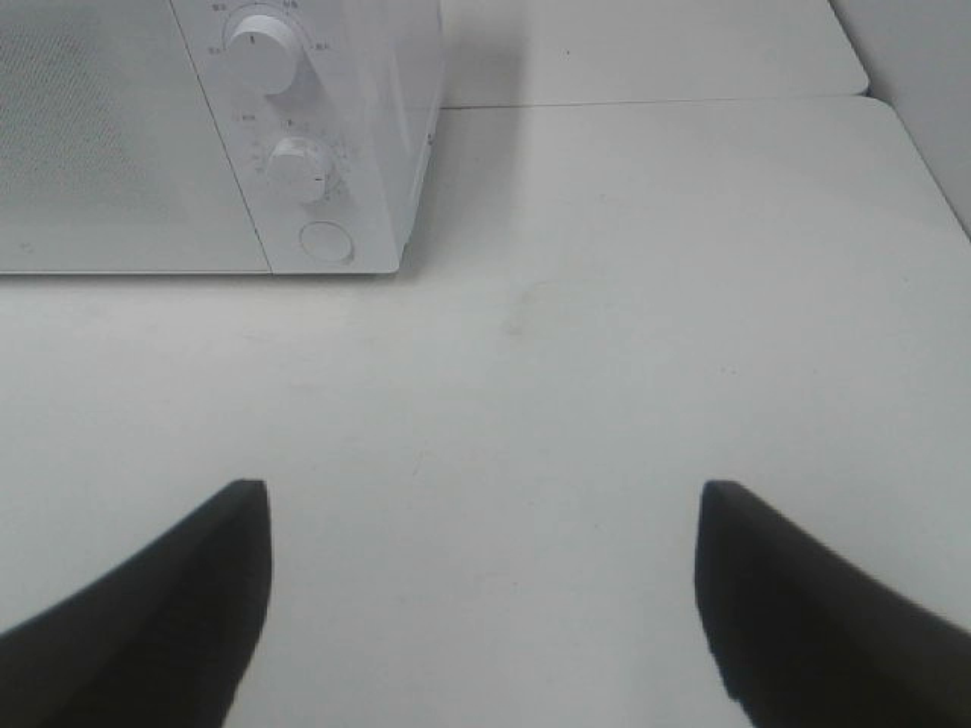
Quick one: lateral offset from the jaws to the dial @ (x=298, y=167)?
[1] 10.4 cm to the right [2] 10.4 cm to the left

2

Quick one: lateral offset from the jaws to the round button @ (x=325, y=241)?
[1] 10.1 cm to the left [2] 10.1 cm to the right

1

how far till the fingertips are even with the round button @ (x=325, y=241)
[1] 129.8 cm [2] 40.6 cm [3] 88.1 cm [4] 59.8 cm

2

